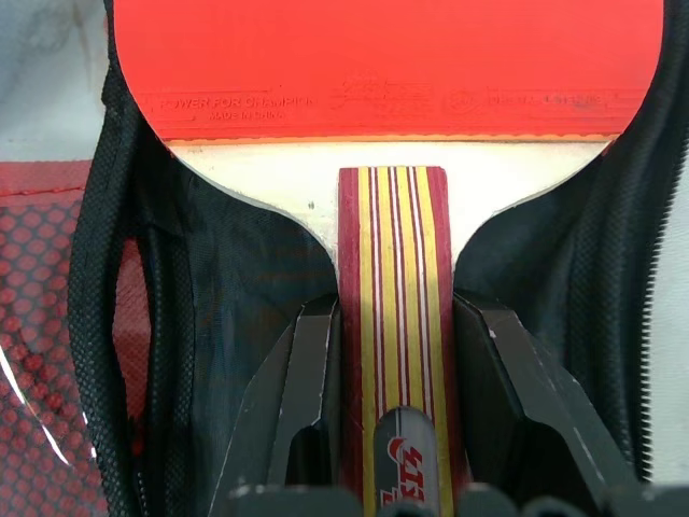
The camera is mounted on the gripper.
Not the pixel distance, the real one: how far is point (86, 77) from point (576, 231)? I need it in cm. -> approximately 15.6 centimeters
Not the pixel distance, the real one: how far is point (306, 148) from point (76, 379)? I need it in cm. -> approximately 7.7 centimeters
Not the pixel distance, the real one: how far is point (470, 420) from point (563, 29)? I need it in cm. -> approximately 9.5 centimeters
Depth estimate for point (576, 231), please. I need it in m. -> approximately 0.112 meters
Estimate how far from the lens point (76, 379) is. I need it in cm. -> approximately 9.9 centimeters
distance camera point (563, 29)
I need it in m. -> approximately 0.103 meters
